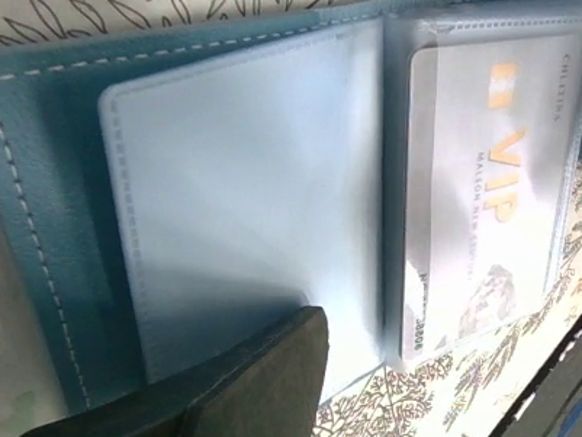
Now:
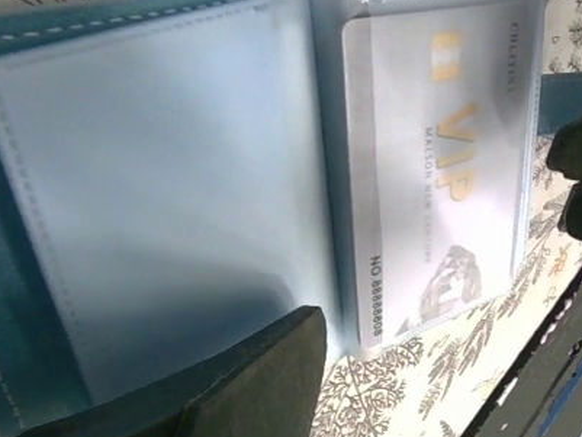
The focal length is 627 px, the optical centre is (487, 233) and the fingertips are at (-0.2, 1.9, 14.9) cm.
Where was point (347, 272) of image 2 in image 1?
[394, 287]
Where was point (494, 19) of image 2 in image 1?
[548, 50]
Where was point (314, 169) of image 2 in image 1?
[372, 189]
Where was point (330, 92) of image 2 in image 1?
[394, 117]
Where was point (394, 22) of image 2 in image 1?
[458, 52]
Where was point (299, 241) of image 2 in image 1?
[351, 257]
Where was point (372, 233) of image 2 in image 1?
[422, 251]
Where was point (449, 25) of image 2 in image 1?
[507, 56]
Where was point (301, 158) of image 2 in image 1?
[362, 179]
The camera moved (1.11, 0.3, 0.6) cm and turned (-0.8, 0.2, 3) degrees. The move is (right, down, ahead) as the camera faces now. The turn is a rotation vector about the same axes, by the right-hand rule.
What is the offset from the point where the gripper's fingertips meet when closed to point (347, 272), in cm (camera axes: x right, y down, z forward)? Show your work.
In image 1: (394, 287)
Lens distortion: small
Corrected for the turn = (394, 287) rotated by (0.8, -0.2, -3) degrees = (395, 283)
Parallax in x = 395 - 347 = 48 px
Pixels from centre = 395 - 487 = -92 px
Depth = (focal length × move right - pixels from centre × move ahead) / parallax = (627 × 1.11 - (-92) × 0.6) / 48 = (695.97 - (-55.2)) / 48 = 751.17 / 48 = 15.6 cm
Right of the camera = (x - centre x) × depth / focal length = (347 - 487) × 15.6 / 627 = -3.5 cm
Down from the camera = (y - centre y) × depth / focal length = (272 - 233) × 15.6 / 627 = 1.0 cm
From the fingertips = (right, down, depth) - fingertips = (-3.5, 1.0, 15.6) - (-0.2, 1.9, 14.9) = (-3.3, -0.9, 0.7) cm
Is that point where the fingertips would close? maybe
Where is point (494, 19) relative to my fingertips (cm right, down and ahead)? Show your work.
In image 1: (548, 50)
Lens distortion: small
Corrected for the turn = (548, 50) rotated by (0.8, -0.2, -3) degrees = (536, 38)
Parallax in x = 536 - 494 = 42 px
Pixels from centre = 536 - 487 = 49 px
Depth = (focal length × move right - pixels from centre × move ahead) / parallax = (627 × 1.11 - 49 × 0.6) / 42 = (695.97 - 29.4) / 42 = 666.57 / 42 = 15.9 cm
Right of the camera = (x - centre x) × depth / focal length = (494 - 487) × 15.9 / 627 = 0.2 cm
Down from the camera = (y - centre y) × depth / focal length = (19 - 233) × 15.9 / 627 = -5.4 cm
From the fingertips = (right, down, depth) - fingertips = (0.2, -5.4, 15.9) - (-0.2, 1.9, 14.9) = (0.4, -7.3, 1.0) cm
Is that point where the fingertips would close? no
